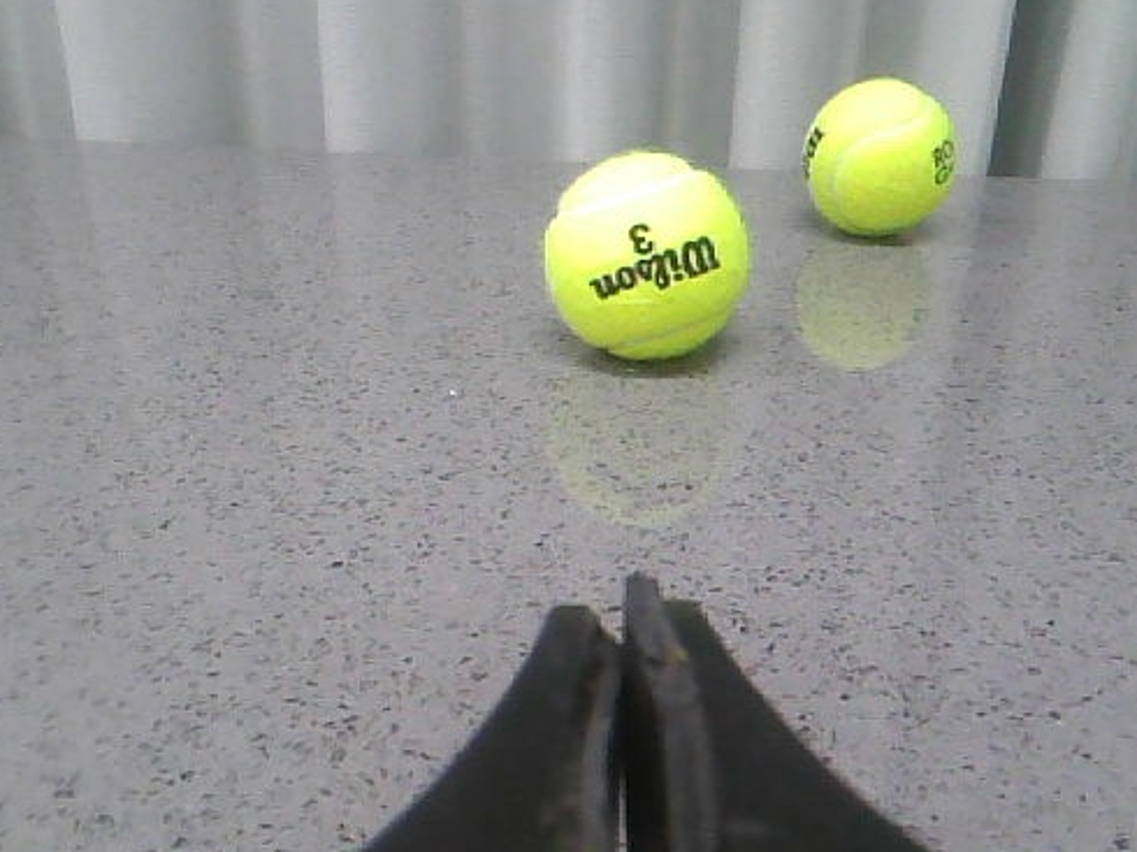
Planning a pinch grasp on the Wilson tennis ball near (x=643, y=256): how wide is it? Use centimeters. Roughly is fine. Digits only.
7
